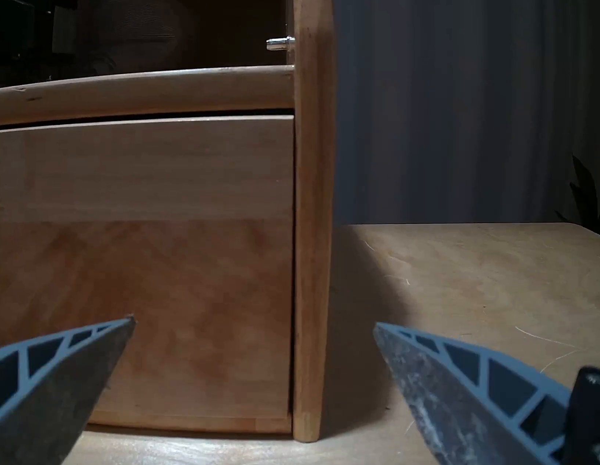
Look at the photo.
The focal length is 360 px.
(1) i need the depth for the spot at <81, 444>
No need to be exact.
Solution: 6 in.
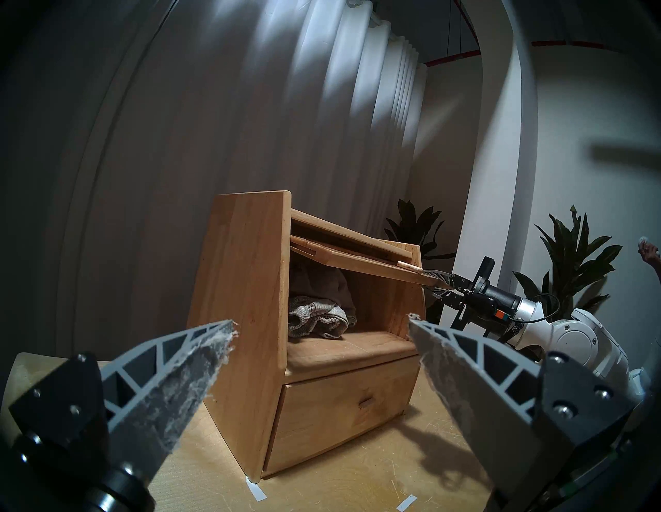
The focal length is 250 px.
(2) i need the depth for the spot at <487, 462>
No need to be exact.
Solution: 2 in.
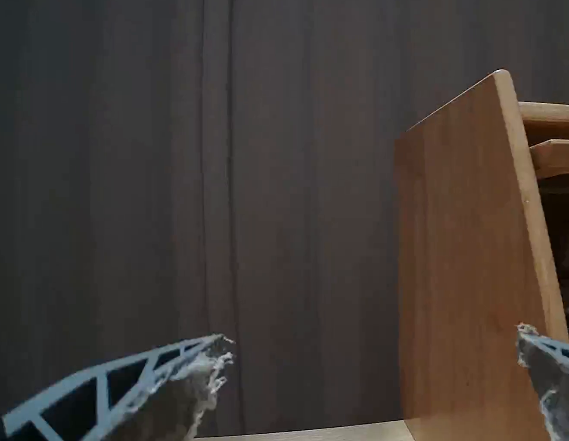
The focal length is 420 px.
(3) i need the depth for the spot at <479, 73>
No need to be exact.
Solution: 42 in.
